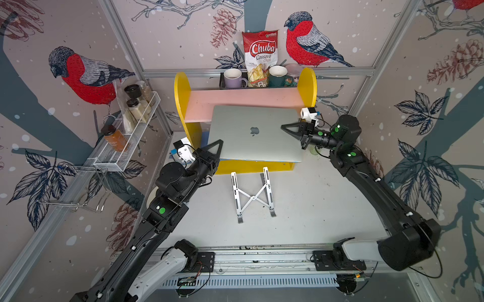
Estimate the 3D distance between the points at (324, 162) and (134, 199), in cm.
103.5
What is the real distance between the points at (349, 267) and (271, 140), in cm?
59.7
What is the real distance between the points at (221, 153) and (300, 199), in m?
0.552
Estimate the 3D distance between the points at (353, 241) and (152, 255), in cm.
61.6
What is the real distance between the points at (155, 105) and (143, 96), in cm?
8.7
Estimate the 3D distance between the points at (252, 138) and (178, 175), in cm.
26.9
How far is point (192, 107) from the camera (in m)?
0.762
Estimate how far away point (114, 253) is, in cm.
76.9
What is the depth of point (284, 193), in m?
0.951
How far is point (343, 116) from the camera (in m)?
0.538
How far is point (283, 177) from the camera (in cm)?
101.2
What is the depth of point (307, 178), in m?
1.008
